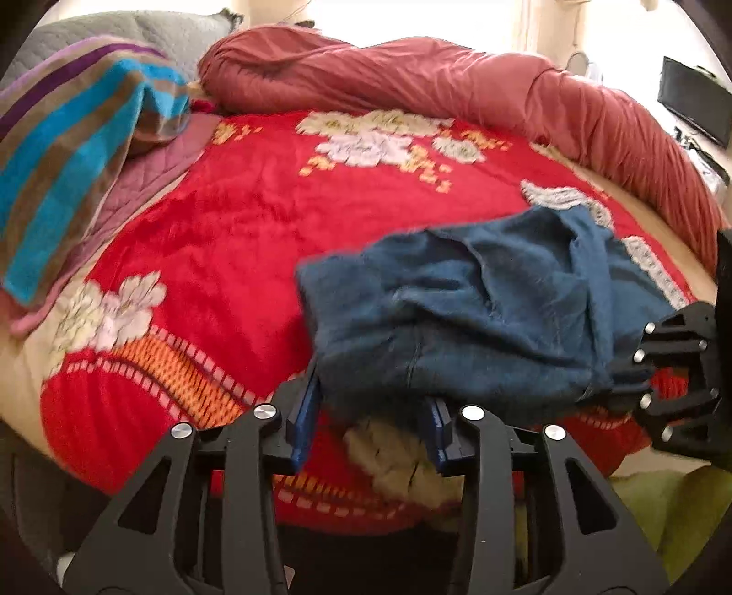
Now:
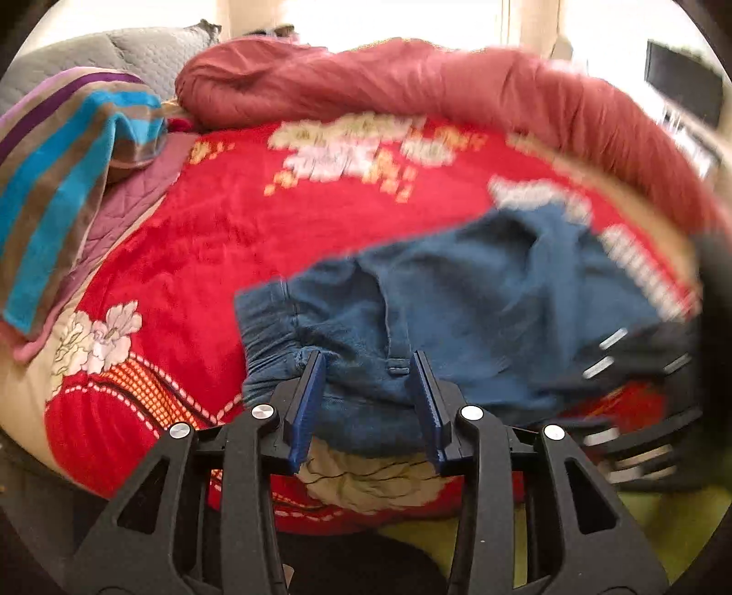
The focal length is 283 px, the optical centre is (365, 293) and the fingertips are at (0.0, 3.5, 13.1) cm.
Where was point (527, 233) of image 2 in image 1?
[566, 230]
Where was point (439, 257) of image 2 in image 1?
[496, 245]
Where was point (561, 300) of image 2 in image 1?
[599, 295]
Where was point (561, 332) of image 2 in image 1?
[601, 324]
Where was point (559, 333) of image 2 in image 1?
[600, 326]
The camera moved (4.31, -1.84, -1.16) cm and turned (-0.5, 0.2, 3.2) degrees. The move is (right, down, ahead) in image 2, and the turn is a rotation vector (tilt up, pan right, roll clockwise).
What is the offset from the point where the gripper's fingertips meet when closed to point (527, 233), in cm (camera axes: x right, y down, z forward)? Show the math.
In image 1: (566, 230)
Lens distortion: too large to triangulate
Depth by eye ≈ 25.7 cm
Right of the camera ≈ 16.9 cm
Down from the camera ≈ -6.3 cm
Offset = (right, down, depth) − fingertips = (16.9, -6.3, 25.7) − (0.0, 3.5, 13.1) = (16.9, -9.8, 12.6) cm
Between the fingers? no
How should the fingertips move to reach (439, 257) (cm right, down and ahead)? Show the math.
In image 1: (496, 245)
Lens distortion: too large to triangulate
Depth by eye ≈ 22.5 cm
Right of the camera = (x − centre x) × depth / focal length = (439 − 365) × 22.5 / 283 = 5.9 cm
Down from the camera = (y − centre y) × depth / focal length = (257 − 293) × 22.5 / 283 = -2.9 cm
Offset = (right, down, depth) − fingertips = (5.9, -2.9, 22.5) − (0.0, 3.5, 13.1) = (5.9, -6.4, 9.4) cm
Between the fingers? no
